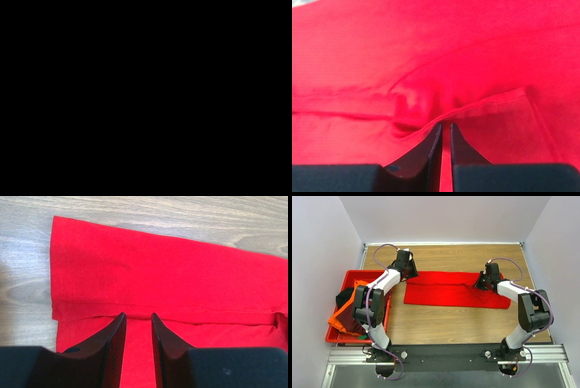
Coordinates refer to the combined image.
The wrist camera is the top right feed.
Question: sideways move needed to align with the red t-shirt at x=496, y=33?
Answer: right 35 mm

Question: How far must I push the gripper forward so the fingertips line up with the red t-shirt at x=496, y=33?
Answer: roughly 46 mm

